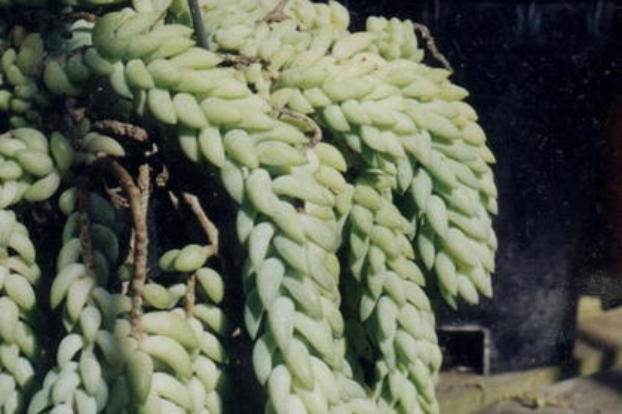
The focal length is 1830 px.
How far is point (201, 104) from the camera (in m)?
0.885
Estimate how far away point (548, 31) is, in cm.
132.9
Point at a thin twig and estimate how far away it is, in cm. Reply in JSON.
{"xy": [135, 238], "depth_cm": 89.5}
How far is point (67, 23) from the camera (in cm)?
94.1
